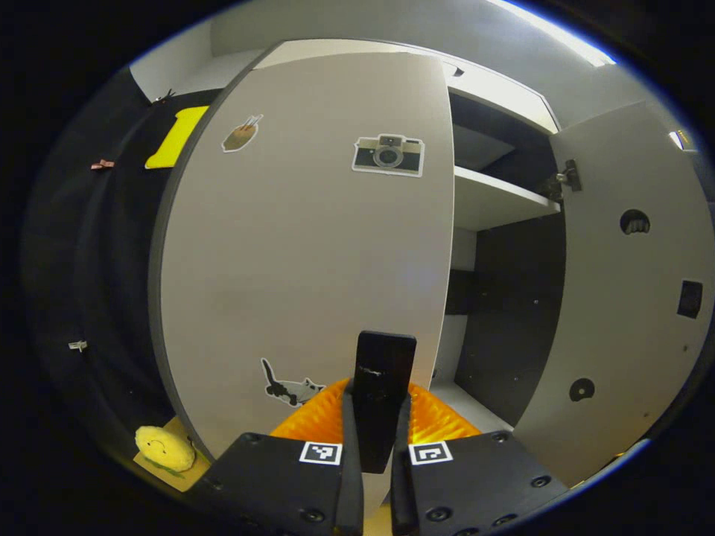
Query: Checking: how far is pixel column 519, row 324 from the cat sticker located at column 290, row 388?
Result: 38.6 cm
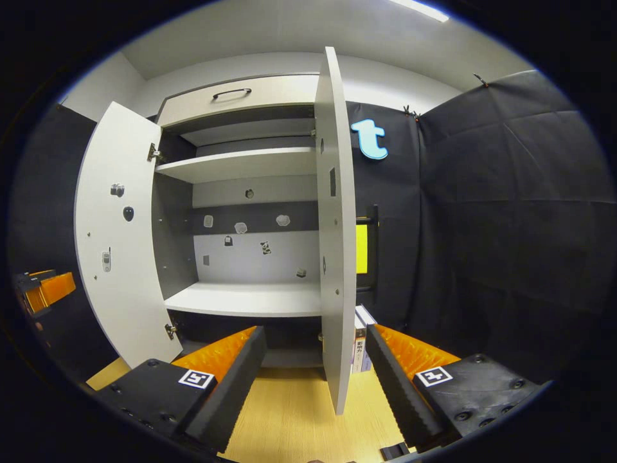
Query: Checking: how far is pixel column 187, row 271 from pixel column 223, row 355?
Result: 68.1 cm
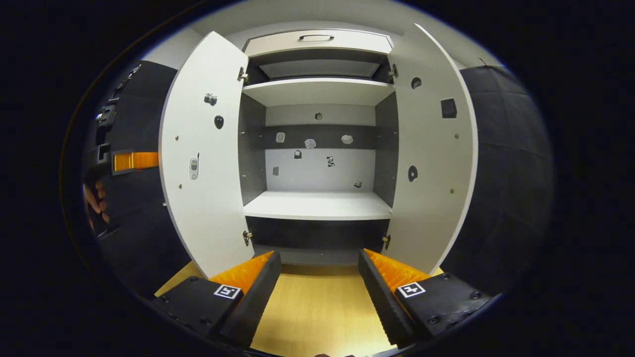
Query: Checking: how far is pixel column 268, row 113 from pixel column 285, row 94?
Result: 17.5 cm
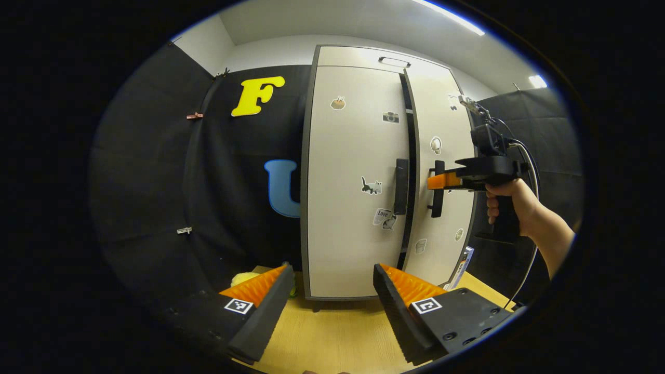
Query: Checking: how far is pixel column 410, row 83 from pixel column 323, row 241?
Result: 58.5 cm
